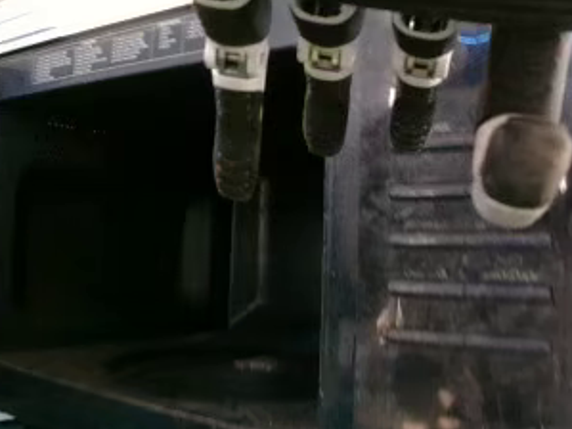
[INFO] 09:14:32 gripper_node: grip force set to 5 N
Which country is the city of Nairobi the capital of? Nairobi is the capital of Kenya.
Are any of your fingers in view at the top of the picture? Yes, several are.
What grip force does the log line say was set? 5 N
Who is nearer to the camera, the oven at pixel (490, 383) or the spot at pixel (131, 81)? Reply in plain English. Pretty sure it's the oven at pixel (490, 383).
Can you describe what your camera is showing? Dark robotic fingers with pale bands hang in front of a black, microwave-like appliance with a dark, open cavity and a shiny panel with horizontal bars on the right.
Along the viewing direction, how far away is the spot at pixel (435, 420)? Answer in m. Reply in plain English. Around 0.251m.
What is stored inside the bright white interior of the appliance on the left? The interior of the appliance on the left is dark, not bright white.
